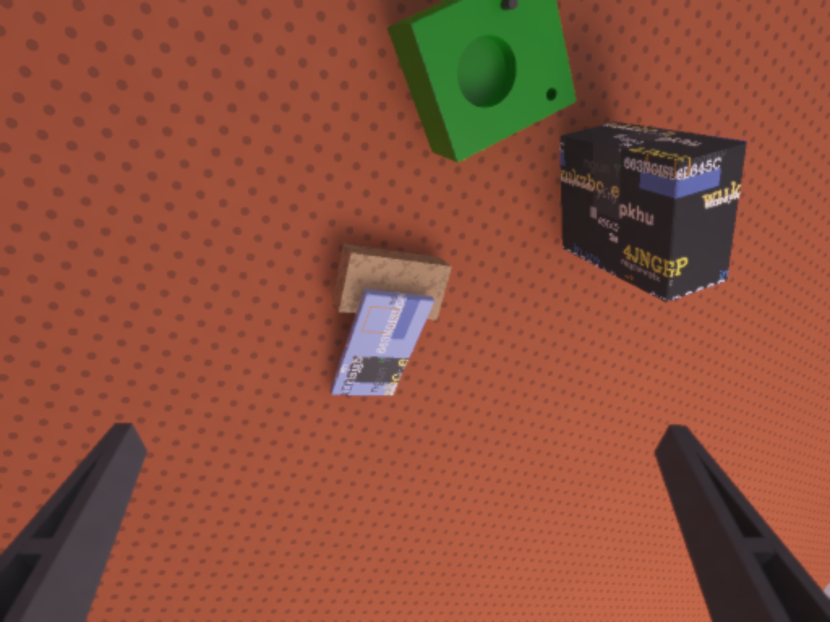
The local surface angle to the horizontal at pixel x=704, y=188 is 0 deg.
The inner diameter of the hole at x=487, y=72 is 31 mm.
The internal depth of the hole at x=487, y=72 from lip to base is 11 mm.
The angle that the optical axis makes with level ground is 58 deg.
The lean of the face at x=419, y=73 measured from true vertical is 1 deg.
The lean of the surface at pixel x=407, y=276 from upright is 90 deg.
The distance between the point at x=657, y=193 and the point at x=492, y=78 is 99 mm.
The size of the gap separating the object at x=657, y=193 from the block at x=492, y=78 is 27 mm.
